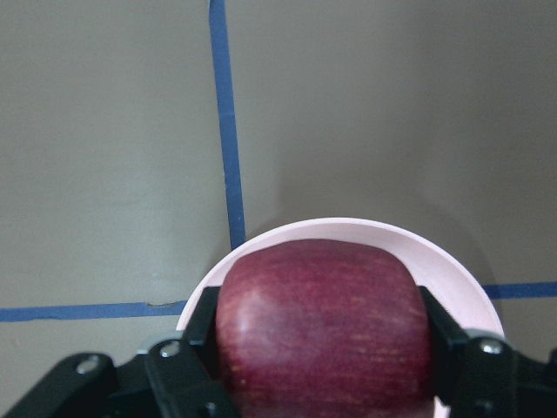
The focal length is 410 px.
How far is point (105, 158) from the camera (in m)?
0.252
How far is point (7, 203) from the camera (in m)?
0.259
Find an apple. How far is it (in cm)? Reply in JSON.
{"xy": [324, 328], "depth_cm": 12.1}
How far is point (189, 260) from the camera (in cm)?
26.1
